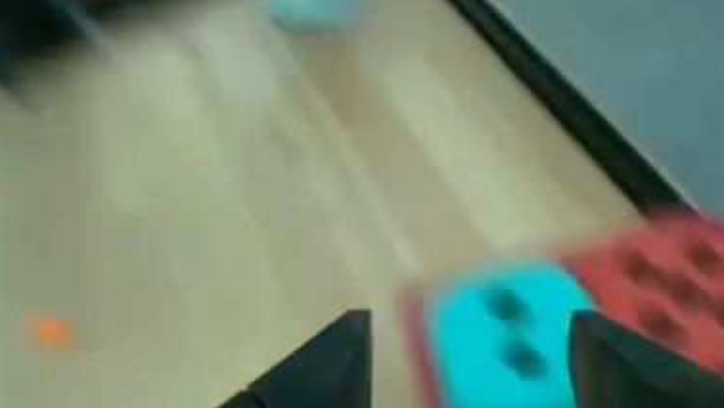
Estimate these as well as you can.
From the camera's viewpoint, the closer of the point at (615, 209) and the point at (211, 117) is the point at (615, 209).
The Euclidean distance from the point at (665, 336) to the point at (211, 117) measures 15.5 inches.
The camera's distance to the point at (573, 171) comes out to 16.7 inches.
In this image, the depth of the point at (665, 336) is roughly 10.4 inches.
